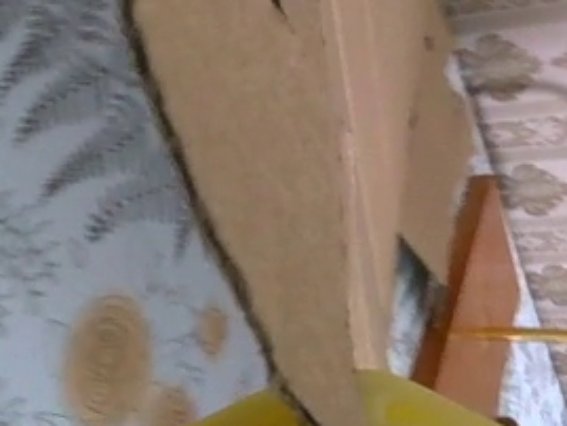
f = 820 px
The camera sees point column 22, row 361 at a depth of 0.226 m.
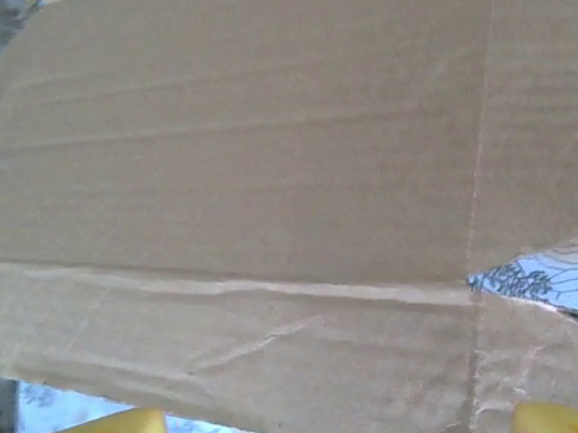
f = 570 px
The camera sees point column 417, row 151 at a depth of 0.177 m.
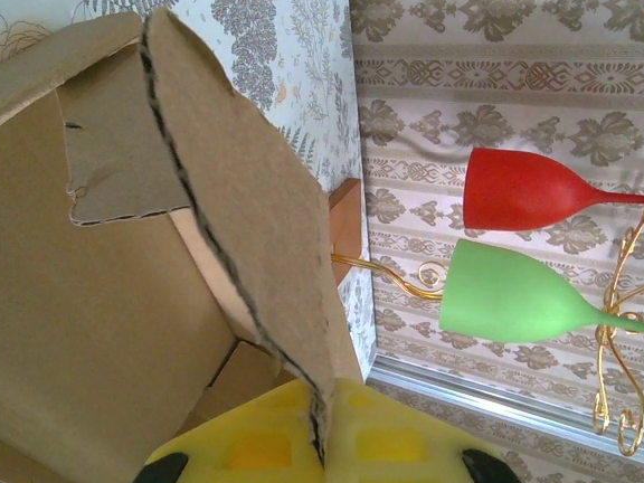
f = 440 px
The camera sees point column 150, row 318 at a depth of 0.284 m.
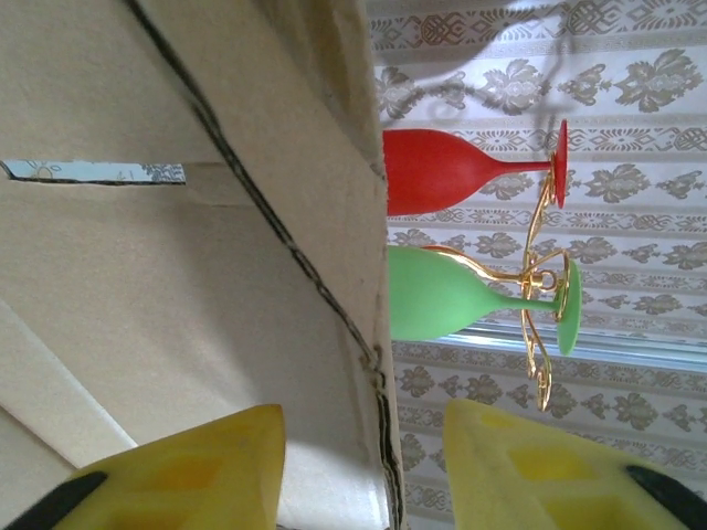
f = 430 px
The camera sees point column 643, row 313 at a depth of 0.755 m.
